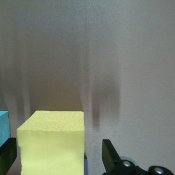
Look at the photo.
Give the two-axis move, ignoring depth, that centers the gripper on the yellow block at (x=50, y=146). 0.5 cm left, then 2.1 cm up
